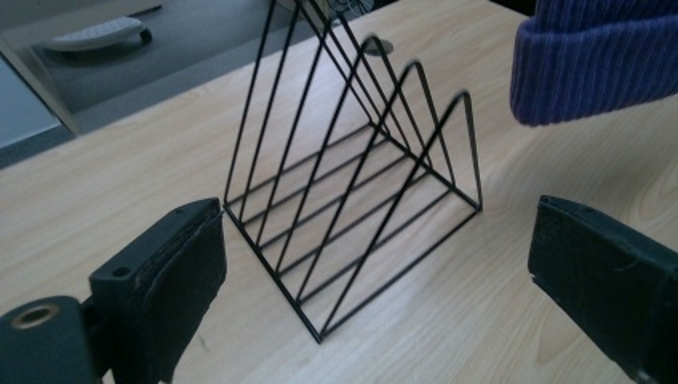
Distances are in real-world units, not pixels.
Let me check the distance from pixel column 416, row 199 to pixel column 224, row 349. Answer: 212 mm
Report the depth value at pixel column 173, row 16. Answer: 1787 mm
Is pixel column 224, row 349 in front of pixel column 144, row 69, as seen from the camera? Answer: yep
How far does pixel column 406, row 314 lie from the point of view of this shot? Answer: 273 mm
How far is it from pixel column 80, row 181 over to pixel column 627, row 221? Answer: 541 mm
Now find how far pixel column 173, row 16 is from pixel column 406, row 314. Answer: 2034 mm
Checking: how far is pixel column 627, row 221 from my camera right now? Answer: 320 mm
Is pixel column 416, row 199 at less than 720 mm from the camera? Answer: yep
